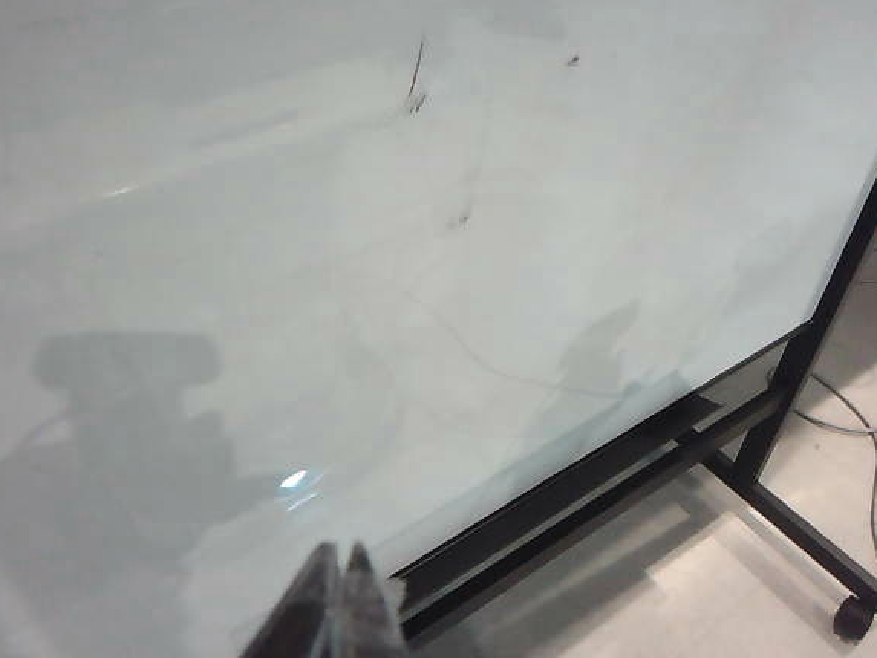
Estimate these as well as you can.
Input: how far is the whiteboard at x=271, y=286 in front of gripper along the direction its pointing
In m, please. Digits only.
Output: 0.265
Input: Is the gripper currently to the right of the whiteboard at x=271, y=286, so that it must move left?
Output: yes
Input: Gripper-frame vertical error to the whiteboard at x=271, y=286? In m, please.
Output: down 0.100
